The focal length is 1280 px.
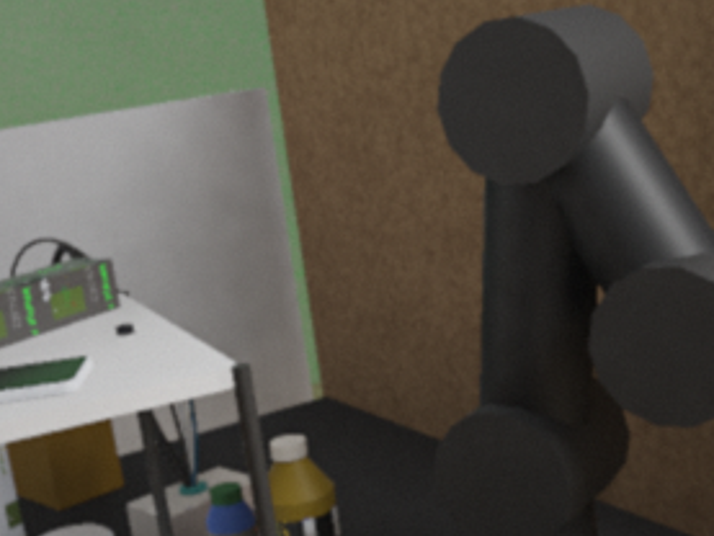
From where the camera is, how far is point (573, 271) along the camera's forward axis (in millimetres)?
890

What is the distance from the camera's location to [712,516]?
43.70 inches

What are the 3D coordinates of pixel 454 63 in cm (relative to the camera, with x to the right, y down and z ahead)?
(6.5, -13.5, 86.2)

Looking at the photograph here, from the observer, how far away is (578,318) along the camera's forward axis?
0.901m

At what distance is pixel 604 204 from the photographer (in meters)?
0.847

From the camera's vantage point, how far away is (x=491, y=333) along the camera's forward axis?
92.0 cm

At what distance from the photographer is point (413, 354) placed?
1.512 meters

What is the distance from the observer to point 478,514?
0.933 meters

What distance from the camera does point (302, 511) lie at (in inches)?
41.69

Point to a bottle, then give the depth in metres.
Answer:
(308, 532), 1.063 metres
